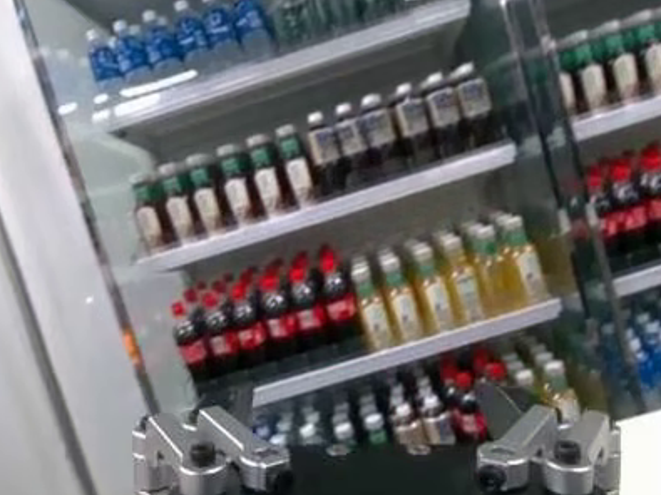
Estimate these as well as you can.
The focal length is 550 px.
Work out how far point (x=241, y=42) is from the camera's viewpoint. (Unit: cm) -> In this image, the depth of point (x=241, y=42) is roughly 129.2 cm.
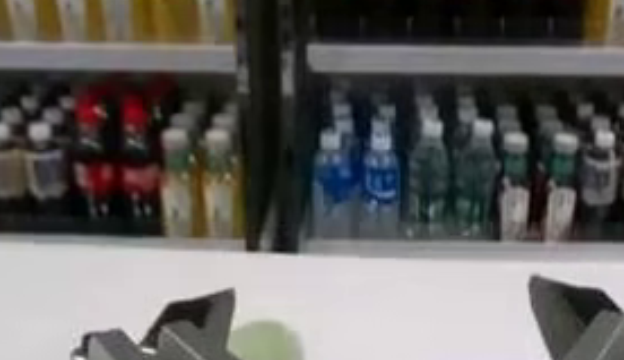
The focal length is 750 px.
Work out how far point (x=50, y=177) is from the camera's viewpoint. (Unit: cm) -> In this image, the depth of point (x=50, y=177) is roughly 127.9 cm.
